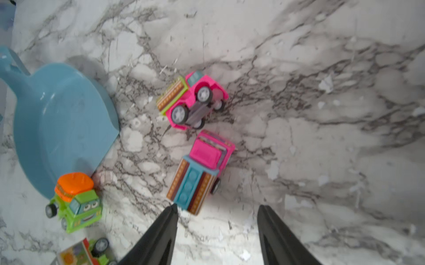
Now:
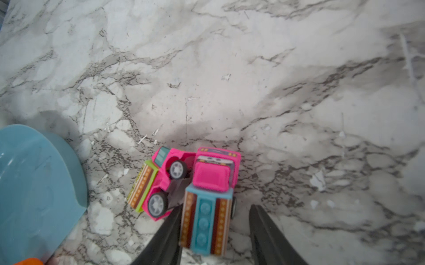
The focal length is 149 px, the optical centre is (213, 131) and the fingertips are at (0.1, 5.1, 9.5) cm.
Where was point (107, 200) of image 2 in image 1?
[136, 125]
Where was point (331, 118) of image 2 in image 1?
[344, 25]
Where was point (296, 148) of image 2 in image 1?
[307, 58]
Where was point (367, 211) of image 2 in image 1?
[369, 104]
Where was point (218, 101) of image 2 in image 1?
[233, 24]
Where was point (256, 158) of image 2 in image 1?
[269, 72]
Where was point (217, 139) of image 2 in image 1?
[233, 60]
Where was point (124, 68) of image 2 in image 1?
[142, 6]
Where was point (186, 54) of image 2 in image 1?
out of view
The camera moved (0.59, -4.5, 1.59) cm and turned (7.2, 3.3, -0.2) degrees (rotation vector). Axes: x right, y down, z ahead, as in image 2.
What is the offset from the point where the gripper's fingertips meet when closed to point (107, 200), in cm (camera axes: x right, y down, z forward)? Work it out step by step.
Match in image 1: (136, 125)
Lens distortion: small
Corrected for the turn = (136, 125) rotated by (-7.2, -3.3, 0.2) degrees = (125, 144)
Parallax in y = 144 - 200 = -56 px
Pixels from centre = 144 - 131 = 13 px
Depth = (focal length * move down - pixels from centre * move ahead) / parallax = (149 * (-4.5) - 13 * 1.59) / (-56) = (-670.5 - 20.67) / (-56) = -691.17 / (-56) = 12.3 cm
Right of the camera: about -8.8 cm
Down from the camera: about 5.4 cm
Offset = (right, down, depth) - fingertips = (-8.8, 5.4, 12.3) - (0.1, 5.1, 9.5) = (-8.9, 0.3, 2.8) cm
Would closing now pinch that exact spot? no
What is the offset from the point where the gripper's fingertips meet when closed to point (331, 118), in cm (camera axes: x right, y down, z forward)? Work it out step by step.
Match in image 1: (344, 25)
Lens distortion: small, but non-square pixels can throw off triangulation
Depth: about 9.6 cm
Right of the camera = (x - centre x) * depth / focal length = (331 - 213) * 9.6 / 149 = 7.6 cm
Down from the camera = (y - centre y) * depth / focal length = (118 - 131) * 9.6 / 149 = -0.8 cm
Offset = (right, down, depth) - fingertips = (7.6, -0.8, 9.6) - (0.1, 5.1, 9.5) = (7.5, -5.9, 0.1) cm
Would closing now pinch that exact spot? no
